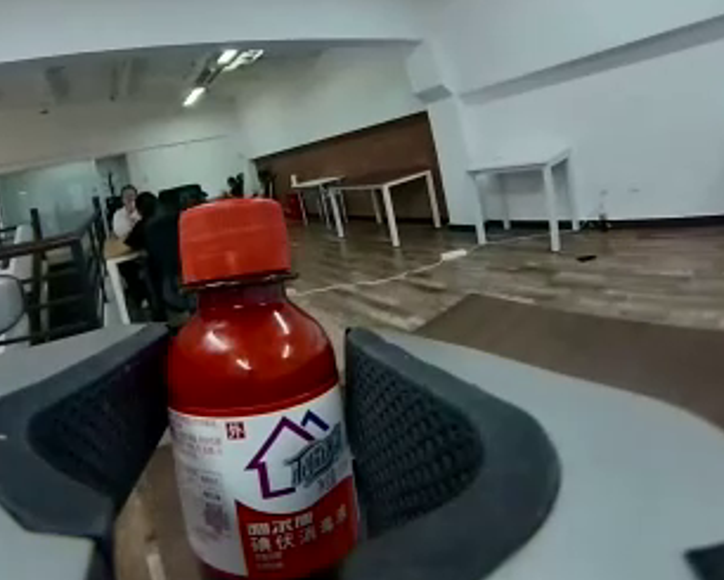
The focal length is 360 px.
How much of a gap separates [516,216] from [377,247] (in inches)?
64.26

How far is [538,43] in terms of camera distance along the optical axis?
280.1 cm

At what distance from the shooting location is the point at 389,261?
3.976 m

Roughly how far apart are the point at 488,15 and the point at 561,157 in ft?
5.084

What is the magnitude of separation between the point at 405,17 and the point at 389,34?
380 mm

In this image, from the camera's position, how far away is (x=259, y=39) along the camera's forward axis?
2.266 metres

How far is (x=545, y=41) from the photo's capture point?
2749 millimetres

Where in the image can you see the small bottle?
(249, 410)

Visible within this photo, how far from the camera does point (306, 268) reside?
4.213 m

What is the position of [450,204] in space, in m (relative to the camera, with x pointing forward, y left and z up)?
(4.416, -1.104, 0.983)

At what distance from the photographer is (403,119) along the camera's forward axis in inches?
177.10

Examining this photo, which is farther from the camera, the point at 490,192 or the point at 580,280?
the point at 490,192

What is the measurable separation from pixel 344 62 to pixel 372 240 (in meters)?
2.675

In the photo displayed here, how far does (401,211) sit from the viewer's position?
531.2cm

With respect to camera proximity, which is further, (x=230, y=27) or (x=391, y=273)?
(x=391, y=273)

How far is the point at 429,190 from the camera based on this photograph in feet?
15.390

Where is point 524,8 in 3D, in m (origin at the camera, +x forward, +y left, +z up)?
(2.667, -1.705, 2.396)

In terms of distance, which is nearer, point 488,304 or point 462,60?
point 488,304
